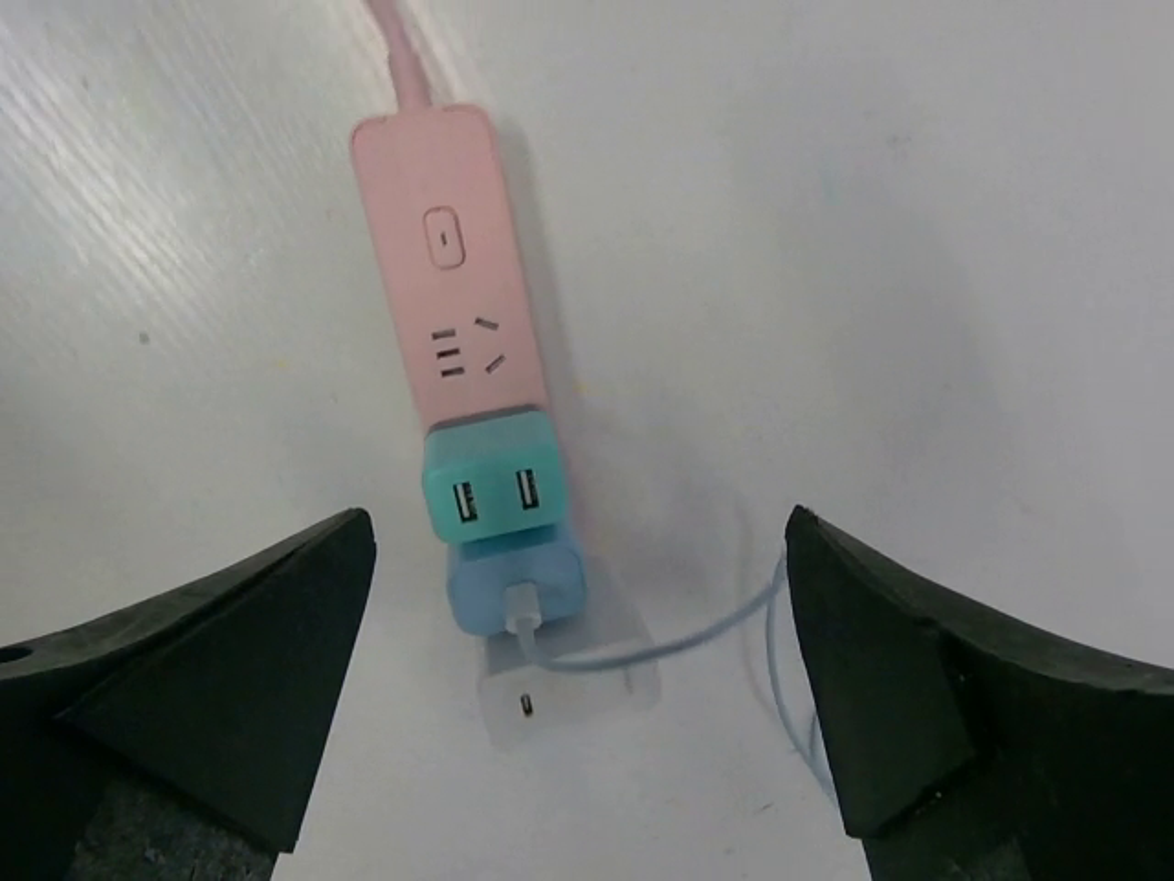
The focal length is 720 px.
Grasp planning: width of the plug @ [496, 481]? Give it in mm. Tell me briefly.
Measured across, the plug @ [496, 481] comes to 39 mm.
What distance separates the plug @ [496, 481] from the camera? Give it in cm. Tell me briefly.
Measured from the camera, the plug @ [496, 481] is 20.3 cm away.
